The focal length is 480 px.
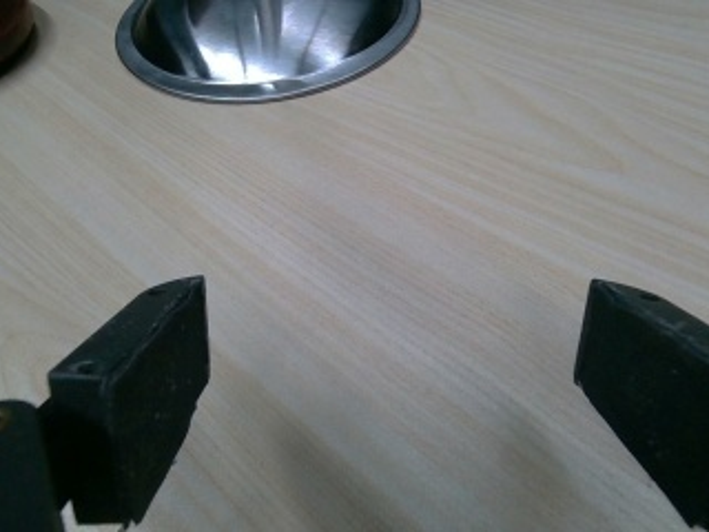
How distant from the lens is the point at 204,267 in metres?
0.149

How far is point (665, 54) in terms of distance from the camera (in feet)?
0.665

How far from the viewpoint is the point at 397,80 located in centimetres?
20.0

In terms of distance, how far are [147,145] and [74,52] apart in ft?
0.290

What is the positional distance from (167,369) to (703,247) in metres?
0.153

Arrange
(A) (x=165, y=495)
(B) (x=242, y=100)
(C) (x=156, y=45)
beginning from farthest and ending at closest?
(C) (x=156, y=45) > (B) (x=242, y=100) > (A) (x=165, y=495)

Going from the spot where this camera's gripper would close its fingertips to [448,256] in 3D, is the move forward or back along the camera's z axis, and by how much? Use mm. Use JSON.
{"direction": "forward", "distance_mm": 34}

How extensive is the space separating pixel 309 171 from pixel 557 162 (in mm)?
87

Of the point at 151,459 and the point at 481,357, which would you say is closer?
the point at 151,459

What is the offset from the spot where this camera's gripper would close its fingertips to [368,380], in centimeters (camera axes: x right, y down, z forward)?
(-0.3, 2.3, 1.2)

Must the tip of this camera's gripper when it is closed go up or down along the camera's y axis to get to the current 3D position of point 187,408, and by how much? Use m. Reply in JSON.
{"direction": "down", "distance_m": 0.017}

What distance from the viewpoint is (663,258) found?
0.470 feet

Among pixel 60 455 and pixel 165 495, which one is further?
pixel 165 495

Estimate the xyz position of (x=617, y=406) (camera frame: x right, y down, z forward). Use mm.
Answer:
(45, 24, 83)

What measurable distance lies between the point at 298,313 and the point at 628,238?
103mm

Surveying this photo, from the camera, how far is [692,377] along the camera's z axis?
0.067 meters

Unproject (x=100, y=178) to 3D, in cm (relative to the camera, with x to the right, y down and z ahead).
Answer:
(-9.4, -3.2, 17.5)

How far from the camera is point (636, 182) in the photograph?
16.1 cm

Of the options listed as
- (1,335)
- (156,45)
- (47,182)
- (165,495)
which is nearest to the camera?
(165,495)

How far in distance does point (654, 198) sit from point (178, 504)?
6.49 inches

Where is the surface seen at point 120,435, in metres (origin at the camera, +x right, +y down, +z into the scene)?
(-0.029, 0.021, 0.059)

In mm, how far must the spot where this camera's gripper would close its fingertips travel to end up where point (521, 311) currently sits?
46

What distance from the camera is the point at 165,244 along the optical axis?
155 mm

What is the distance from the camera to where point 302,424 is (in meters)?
0.119

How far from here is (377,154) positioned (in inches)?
6.90

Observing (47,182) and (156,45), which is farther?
(156,45)

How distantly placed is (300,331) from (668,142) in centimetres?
14.6
